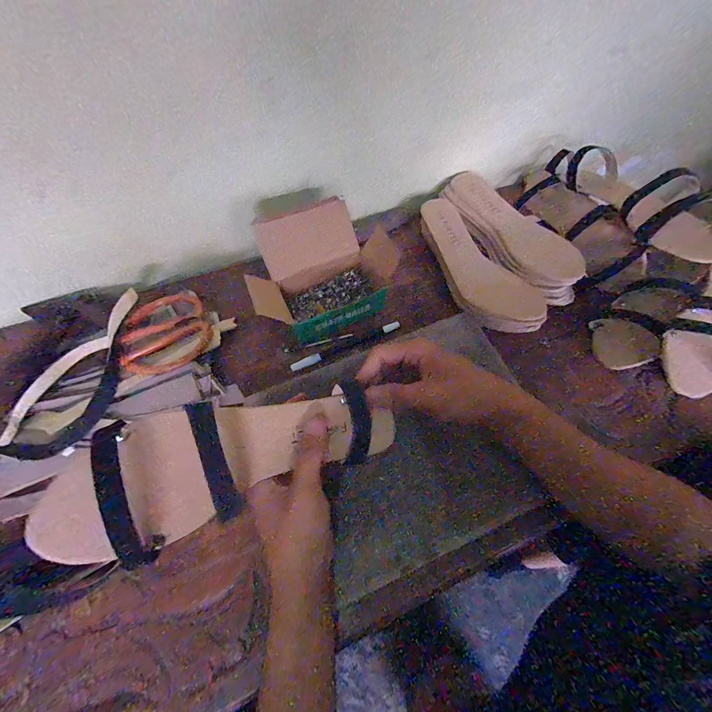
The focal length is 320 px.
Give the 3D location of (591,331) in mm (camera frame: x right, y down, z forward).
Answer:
(305, -32, 420)

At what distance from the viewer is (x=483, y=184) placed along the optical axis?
47.3cm

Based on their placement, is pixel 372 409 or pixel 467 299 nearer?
pixel 372 409

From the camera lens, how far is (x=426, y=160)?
49.1 cm

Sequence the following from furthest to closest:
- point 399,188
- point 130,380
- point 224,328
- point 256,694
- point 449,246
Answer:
point 399,188 → point 449,246 → point 224,328 → point 130,380 → point 256,694

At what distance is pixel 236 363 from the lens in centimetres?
37.8

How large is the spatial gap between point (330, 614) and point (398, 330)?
29.6cm

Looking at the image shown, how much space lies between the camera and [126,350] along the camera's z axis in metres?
0.354

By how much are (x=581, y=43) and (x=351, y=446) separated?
572mm

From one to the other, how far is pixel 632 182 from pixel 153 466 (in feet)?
2.114

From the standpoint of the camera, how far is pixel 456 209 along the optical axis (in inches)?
18.37

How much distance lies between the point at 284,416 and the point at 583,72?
0.578m

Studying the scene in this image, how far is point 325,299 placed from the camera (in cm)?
42.0

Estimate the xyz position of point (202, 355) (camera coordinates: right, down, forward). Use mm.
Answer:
(-172, -1, 363)

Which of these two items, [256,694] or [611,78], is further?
[611,78]

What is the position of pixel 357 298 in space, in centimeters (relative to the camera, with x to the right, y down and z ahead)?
(0.1, -7.5, 42.2)

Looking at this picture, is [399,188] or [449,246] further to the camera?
[399,188]

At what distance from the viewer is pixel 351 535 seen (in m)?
0.290

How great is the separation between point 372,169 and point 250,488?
1.514 ft

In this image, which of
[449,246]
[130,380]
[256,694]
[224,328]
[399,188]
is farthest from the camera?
[399,188]

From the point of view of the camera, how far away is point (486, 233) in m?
0.451

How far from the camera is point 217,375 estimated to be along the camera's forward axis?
1.196 ft

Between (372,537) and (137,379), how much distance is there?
28.5 cm
